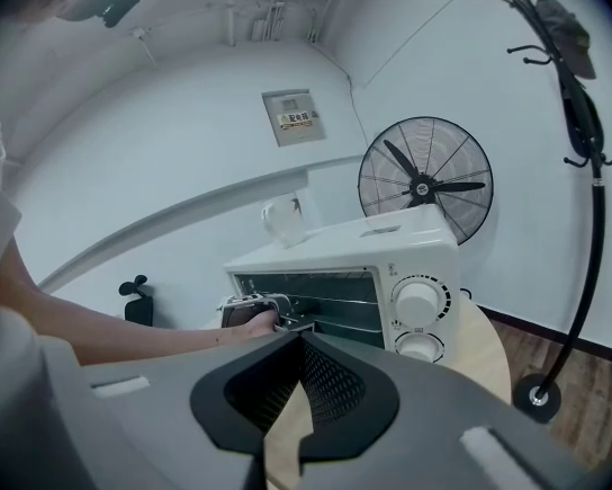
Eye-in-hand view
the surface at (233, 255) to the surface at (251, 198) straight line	0.5 m
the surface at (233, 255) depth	1.3 m
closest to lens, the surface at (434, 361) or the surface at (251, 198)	the surface at (434, 361)
